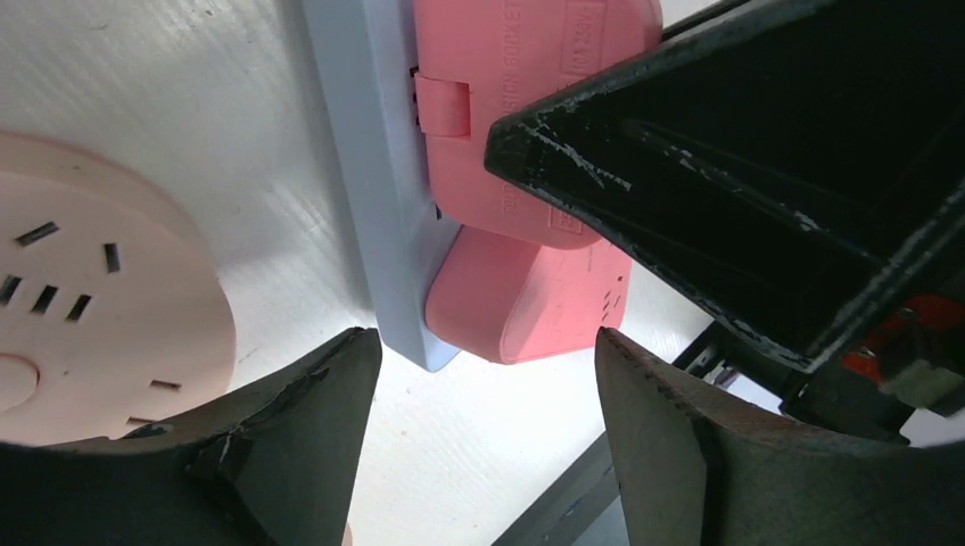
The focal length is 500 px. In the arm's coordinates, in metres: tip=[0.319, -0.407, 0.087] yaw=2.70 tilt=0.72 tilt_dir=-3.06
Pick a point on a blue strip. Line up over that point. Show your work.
Blue strip: at (370, 193)
Going straight down, the gripper lands at: (484, 339)
Offset right in the image ≈ -0.017 m
Offset up in the image ≈ 0.040 m
Image right, in the arm's axes = (cos(yaw), sin(yaw)) = (cos(2.70), sin(2.70)) = (-0.904, 0.427)
Image up, in the arm's axes = (-sin(yaw), cos(yaw)) = (-0.427, -0.904)
Move = offset right × image right + offset up × image up = -0.017 × (-0.904, 0.427) + 0.040 × (-0.427, -0.904) = (-0.002, -0.043) m
New position = tip + move = (0.319, -0.407) + (-0.002, -0.043) = (0.317, -0.450) m
Distance to move = √((-0.002)² + (-0.043)²) = 0.043 m
Already lined up (within 0.02 m)? 0.043 ≥ 0.02, so no
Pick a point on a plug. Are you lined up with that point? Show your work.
Plug: at (513, 91)
Going straight down, the gripper lands at: (484, 339)
Offset right in the image ≈ 0.006 m
Offset up in the image ≈ 0.071 m
Image right, in the arm's axes = (cos(yaw), sin(yaw)) = (cos(2.70), sin(2.70)) = (-0.904, 0.427)
Image up, in the arm's axes = (-sin(yaw), cos(yaw)) = (-0.427, -0.904)
Move = offset right × image right + offset up × image up = 0.006 × (-0.904, 0.427) + 0.071 × (-0.427, -0.904) = (-0.036, -0.062) m
New position = tip + move = (0.319, -0.407) + (-0.036, -0.062) = (0.283, -0.469) m
Distance to move = √((-0.036)² + (-0.062)²) = 0.072 m
Lined up (within 0.02 m)? 0.072 ≥ 0.02, so no
